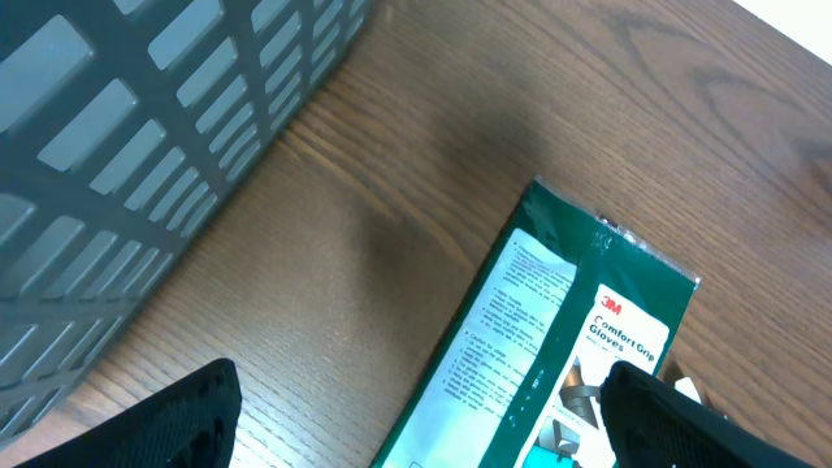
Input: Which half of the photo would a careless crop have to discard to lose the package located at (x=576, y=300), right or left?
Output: right
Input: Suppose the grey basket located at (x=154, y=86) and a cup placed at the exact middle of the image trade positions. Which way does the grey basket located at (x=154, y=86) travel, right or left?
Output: right
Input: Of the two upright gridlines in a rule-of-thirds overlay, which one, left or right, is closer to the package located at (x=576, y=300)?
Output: right
